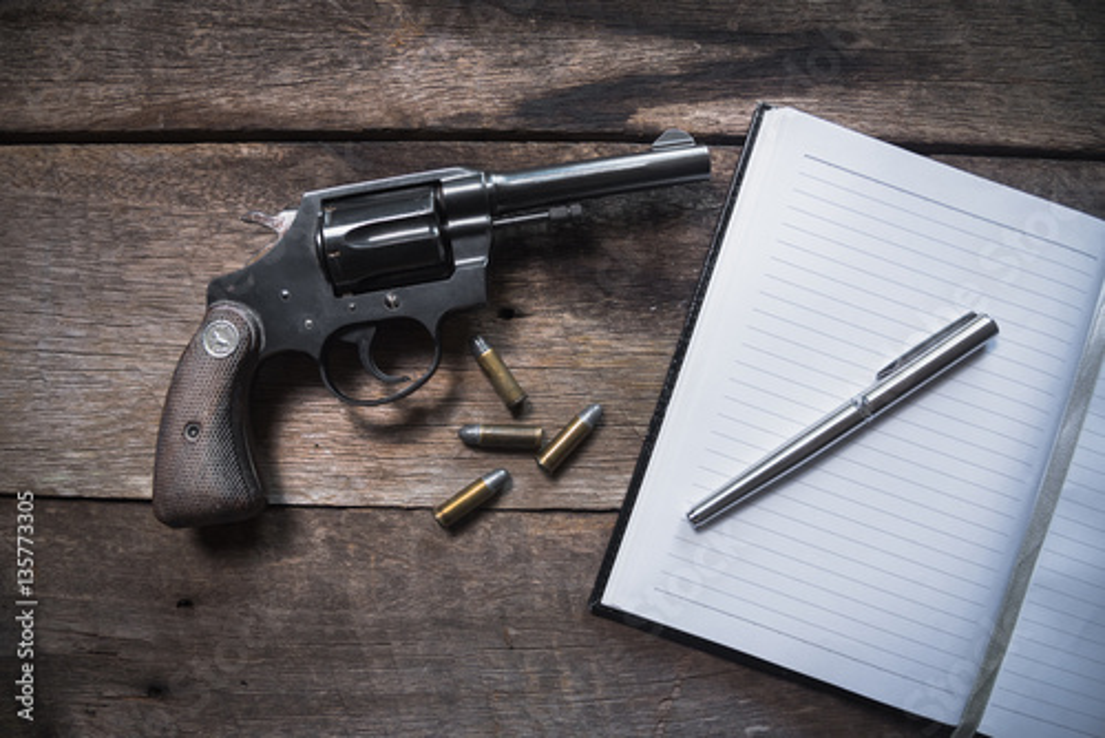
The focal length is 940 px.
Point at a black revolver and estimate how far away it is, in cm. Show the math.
Position in the image: (352, 299)
Edges: (158, 440), (679, 131)
Size in the image = sqrt((679 - 158)**2 + (440 - 131)**2) = 606 px
True size ~ 22.0 cm
Distance from the camera = focal length * true size / size in the image = 940 * 22.0 / 606 = 34.1 cm
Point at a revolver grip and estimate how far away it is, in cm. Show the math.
Position in the image: (211, 427)
Edges: (195, 524), (228, 303)
Size in the image = sqrt((228 - 195)**2 + (524 - 303)**2) = 223 px
True size ~ 8.1 cm
Distance from the camera = focal length * true size / size in the image = 940 * 8.1 / 223 = 34.1 cm
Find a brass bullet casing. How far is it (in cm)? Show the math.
Position in the image: (502, 436)
Edges: (458, 434), (544, 438)
Size in the image = sqrt((544 - 458)**2 + (438 - 434)**2) = 86 px
True size ~ 3.3 cm
Distance from the camera = focal length * true size / size in the image = 940 * 3.3 / 86 = 36.1 cm
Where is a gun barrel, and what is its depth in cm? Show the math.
Position in the image: (602, 175)
Edges: (491, 197), (708, 155)
Size in the image = sqrt((708 - 491)**2 + (197 - 155)**2) = 221 px
True size ~ 8.0 cm
Distance from the camera = focal length * true size / size in the image = 940 * 8.0 / 221 = 34.0 cm
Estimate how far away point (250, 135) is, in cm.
37.0
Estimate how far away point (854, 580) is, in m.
0.35
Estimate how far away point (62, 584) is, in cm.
36.3
